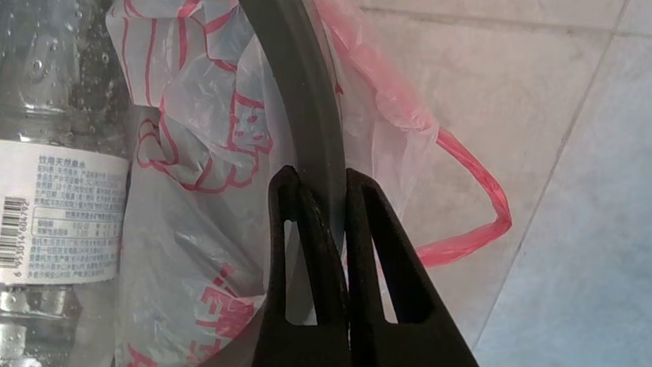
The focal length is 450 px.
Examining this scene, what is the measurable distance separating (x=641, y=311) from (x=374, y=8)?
0.48 metres

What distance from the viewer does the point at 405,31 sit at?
363mm

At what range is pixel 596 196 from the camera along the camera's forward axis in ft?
1.50

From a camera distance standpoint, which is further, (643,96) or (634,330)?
(634,330)

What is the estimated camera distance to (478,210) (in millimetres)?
464

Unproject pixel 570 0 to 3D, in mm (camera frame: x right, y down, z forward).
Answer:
(184, -138, 355)

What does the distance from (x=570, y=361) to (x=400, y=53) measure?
48.0 cm

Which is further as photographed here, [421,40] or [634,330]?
[634,330]

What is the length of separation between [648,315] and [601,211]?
188 mm

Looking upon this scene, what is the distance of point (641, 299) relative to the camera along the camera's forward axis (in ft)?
1.76

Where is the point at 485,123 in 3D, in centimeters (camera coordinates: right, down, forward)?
(14.0, -5.3, 41.0)

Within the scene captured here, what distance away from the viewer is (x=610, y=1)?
35.7cm

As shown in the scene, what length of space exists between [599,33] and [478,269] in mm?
258

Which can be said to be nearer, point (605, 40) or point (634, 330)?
point (605, 40)

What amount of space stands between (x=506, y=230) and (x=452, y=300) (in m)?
0.11

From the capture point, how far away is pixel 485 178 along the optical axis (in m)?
0.44

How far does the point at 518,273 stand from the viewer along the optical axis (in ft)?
1.67

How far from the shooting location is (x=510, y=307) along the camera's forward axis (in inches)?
21.28

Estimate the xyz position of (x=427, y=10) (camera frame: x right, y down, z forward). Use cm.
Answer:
(7.7, -13.2, 35.5)

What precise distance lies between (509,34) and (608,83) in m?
0.10

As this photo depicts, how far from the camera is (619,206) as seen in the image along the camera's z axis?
0.46 metres
